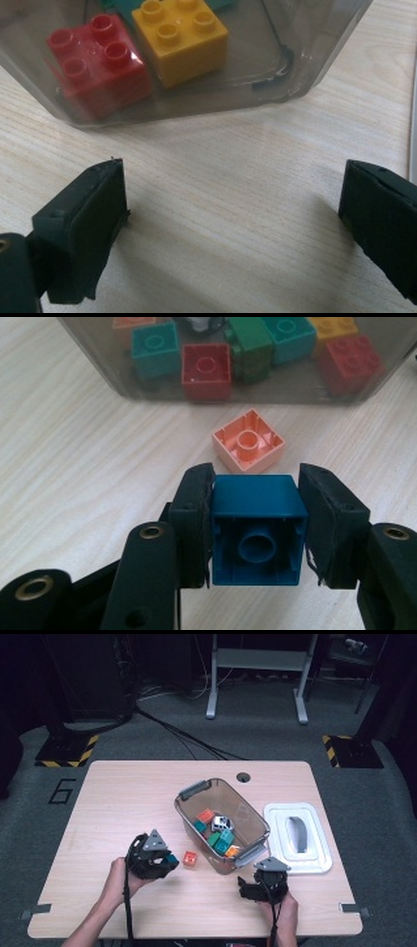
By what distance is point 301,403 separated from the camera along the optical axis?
19.9cm

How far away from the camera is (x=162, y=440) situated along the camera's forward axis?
7.82 inches

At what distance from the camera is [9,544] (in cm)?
17.9

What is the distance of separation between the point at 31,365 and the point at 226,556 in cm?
23.5

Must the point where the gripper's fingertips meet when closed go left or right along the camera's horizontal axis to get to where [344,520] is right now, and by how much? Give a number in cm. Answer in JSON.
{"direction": "right", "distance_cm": 1.7}

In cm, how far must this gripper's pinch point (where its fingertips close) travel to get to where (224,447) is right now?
5.7

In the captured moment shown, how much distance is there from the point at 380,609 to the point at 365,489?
0.405 ft

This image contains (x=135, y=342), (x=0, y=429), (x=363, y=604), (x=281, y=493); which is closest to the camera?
(x=363, y=604)

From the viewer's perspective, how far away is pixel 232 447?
0.173 meters

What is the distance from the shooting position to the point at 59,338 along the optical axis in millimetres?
251

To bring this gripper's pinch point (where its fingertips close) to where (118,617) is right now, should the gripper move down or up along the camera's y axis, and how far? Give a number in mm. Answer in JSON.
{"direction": "down", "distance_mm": 17}

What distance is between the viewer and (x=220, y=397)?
0.641 feet

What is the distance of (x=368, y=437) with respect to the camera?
0.602ft

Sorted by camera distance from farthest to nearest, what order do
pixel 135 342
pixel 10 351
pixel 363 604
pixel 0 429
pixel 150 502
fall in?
pixel 10 351 → pixel 0 429 → pixel 150 502 → pixel 135 342 → pixel 363 604

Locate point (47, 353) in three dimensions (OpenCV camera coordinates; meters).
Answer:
(-0.133, -0.100, 0.245)

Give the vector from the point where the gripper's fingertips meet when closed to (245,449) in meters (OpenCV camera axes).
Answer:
(0.003, -0.022, 0.051)

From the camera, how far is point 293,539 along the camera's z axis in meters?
0.094

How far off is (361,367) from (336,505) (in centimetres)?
12.1

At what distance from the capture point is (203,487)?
0.299ft

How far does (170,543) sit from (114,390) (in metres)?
0.184

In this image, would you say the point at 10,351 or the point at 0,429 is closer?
the point at 0,429

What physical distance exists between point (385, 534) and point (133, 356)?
157 mm

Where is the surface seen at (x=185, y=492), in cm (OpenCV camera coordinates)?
(-0.7, 0.6, 8.8)

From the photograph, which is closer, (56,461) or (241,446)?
(241,446)

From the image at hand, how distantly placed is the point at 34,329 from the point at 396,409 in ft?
0.999

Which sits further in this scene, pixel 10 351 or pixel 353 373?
pixel 10 351

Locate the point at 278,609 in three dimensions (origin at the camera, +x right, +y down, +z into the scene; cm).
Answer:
(3.7, 7.3, 14.8)
